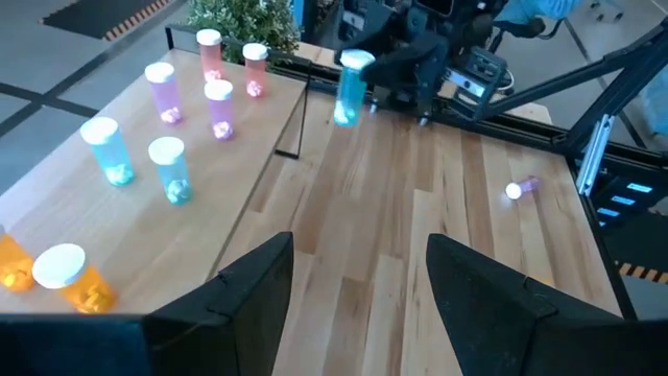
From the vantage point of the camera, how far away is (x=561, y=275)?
513mm

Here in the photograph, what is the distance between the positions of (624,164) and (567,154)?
114 mm

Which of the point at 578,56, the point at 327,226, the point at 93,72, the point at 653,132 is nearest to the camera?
the point at 327,226

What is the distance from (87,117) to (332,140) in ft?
5.42

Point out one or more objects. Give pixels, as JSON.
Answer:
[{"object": "pale green bottle", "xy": [351, 88]}]

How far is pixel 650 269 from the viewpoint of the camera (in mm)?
1653

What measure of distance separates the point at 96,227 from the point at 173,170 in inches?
3.28

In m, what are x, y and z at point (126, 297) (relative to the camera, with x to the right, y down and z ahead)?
(-0.159, 0.081, 0.254)

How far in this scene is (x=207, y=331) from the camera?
0.160ft

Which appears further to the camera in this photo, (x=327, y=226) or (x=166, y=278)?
(x=327, y=226)

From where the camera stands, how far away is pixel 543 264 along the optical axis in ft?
1.71

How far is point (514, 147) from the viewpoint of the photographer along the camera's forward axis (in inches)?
27.69

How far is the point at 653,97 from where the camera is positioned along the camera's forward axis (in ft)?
8.45

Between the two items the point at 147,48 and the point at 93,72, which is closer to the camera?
the point at 93,72

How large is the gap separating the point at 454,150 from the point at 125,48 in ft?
7.48

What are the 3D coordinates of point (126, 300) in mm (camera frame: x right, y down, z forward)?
(-158, 82, 252)

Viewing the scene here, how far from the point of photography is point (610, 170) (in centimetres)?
71.1

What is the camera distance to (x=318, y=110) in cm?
68.0
